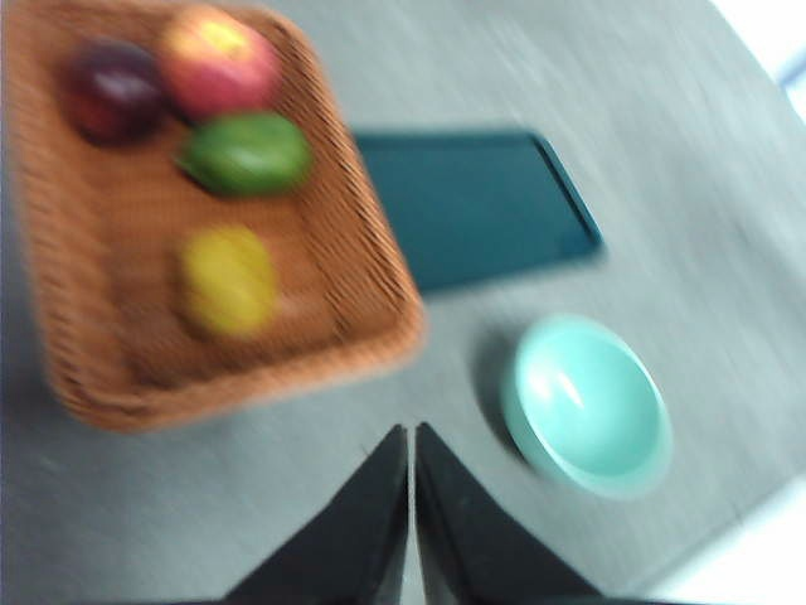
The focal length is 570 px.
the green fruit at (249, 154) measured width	0.05 metres
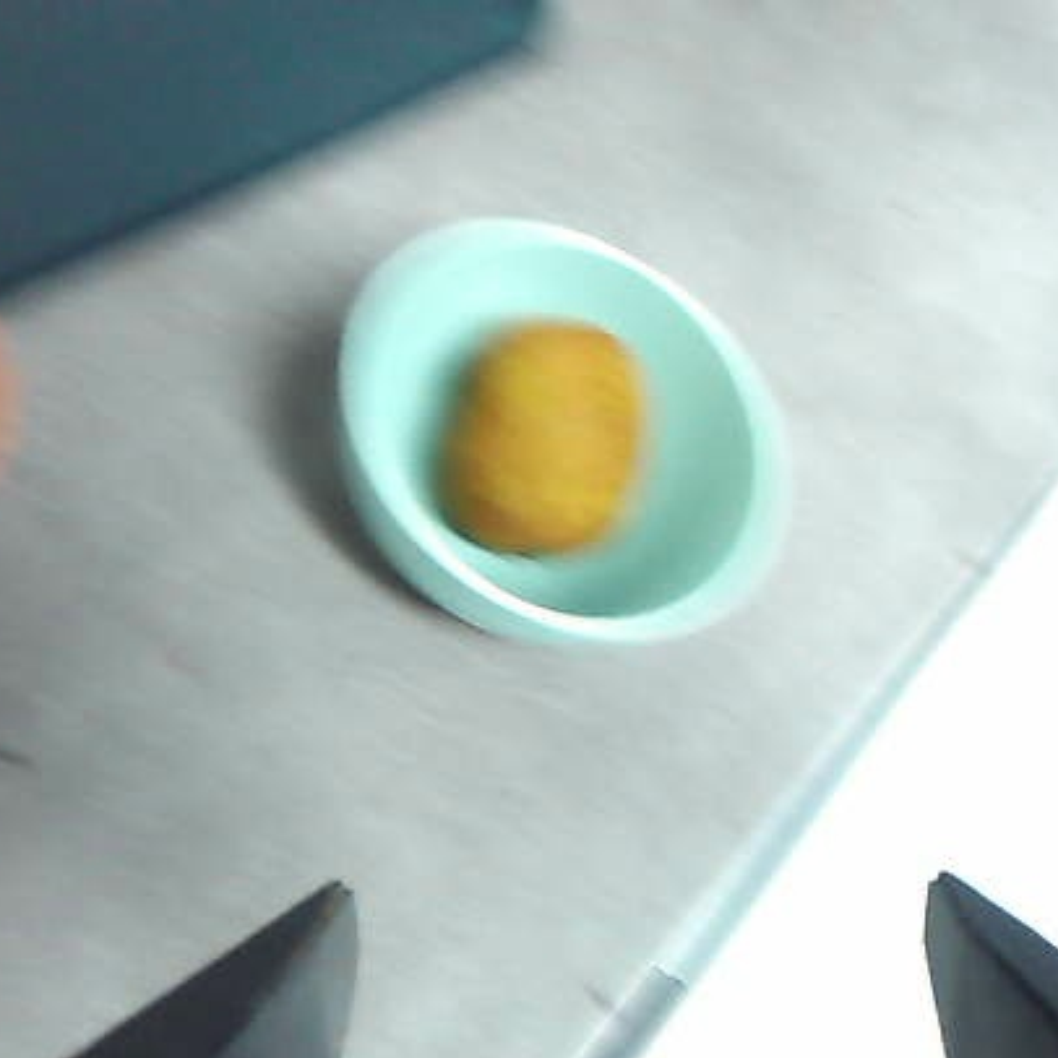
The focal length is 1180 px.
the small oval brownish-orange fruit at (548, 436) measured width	0.05 metres
